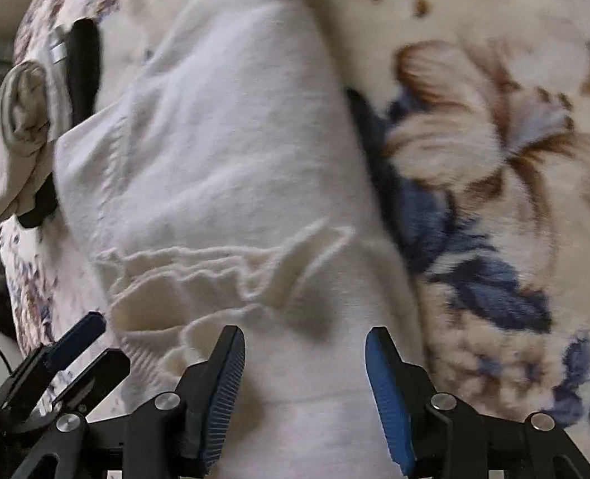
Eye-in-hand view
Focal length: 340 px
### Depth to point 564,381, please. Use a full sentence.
From where the picture was taken, point 564,381 is about 0.126 m away.

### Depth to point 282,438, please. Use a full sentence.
From where the picture was taken, point 282,438 is about 0.182 m away.

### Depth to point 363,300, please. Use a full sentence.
From where the picture was taken, point 363,300 is about 0.157 m away.

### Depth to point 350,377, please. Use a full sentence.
From where the picture was taken, point 350,377 is about 0.163 m away.

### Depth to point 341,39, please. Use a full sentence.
From where the picture was taken, point 341,39 is about 0.198 m away.

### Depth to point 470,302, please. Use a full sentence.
From where the picture was taken, point 470,302 is about 0.159 m away.

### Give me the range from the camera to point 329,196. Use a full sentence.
From the viewpoint of this photo, point 329,196 is 0.165 m away.

